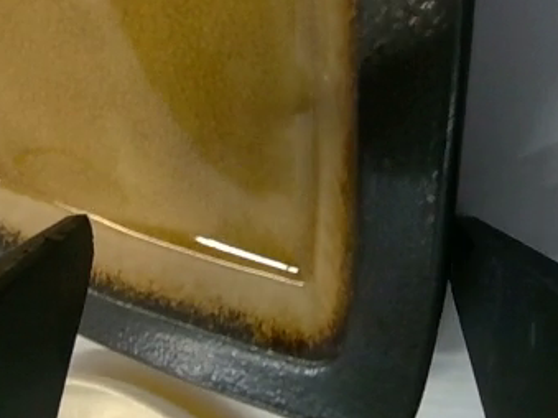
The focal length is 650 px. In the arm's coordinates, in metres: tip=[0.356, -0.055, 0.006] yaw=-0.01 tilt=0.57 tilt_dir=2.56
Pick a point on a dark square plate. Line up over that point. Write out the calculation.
Dark square plate: pixel (346, 376)
Spot straight below the gripper: (294, 201)
Offset right in the image ≈ 0.020 m
Offset up in the image ≈ -0.041 m
Image right, in the arm's axes = (cos(yaw), sin(yaw)) = (cos(-0.01), sin(-0.01)) = (1.000, -0.010)
Image up, in the arm's axes = (-sin(yaw), cos(yaw)) = (0.010, 1.000)
Move = offset right × image right + offset up × image up = 0.020 × (1.000, -0.010) + (-0.041) × (0.010, 1.000) = (0.020, -0.041) m
Target = tip + move = (0.356, -0.055) + (0.020, -0.041) = (0.376, -0.096) m
Length of the move = √(0.020² + (-0.041)²) = 0.046 m
Lined up before moving (within 0.02 m)? 0.046 ≥ 0.02, so no
